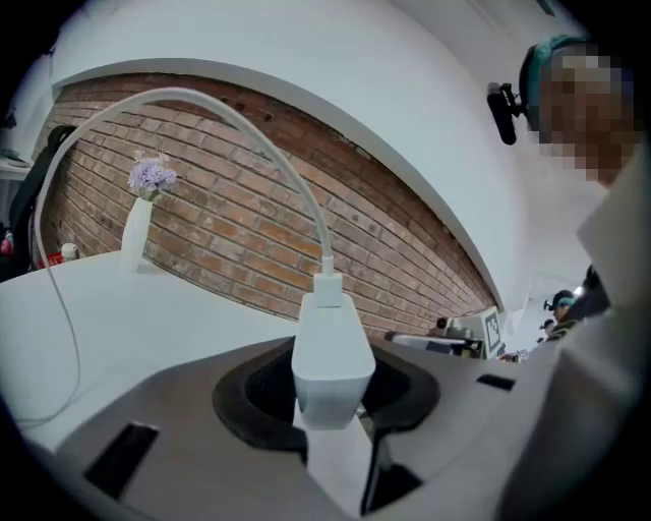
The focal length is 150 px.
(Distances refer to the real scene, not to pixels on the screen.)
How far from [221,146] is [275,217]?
0.318 m

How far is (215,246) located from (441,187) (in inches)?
34.46

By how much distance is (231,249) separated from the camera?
0.460m

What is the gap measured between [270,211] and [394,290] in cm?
63.4

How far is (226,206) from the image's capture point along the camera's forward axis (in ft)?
1.416

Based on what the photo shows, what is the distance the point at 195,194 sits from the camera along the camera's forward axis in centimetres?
39.3

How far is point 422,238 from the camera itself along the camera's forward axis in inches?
27.48

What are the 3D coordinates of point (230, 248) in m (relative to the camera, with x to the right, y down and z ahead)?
(-0.316, -0.039, 0.459)

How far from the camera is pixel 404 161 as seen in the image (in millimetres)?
444

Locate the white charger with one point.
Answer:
[331, 356]

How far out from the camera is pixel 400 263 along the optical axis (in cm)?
67.7

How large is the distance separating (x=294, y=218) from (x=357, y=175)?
29.4 centimetres

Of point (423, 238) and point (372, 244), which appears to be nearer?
point (372, 244)

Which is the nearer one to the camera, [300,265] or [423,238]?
[300,265]

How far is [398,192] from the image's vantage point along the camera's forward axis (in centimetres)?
60.5

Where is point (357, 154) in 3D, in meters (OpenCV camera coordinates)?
(0.121, -0.415, 0.522)

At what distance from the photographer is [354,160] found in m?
0.524

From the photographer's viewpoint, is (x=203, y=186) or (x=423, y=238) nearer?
(x=203, y=186)
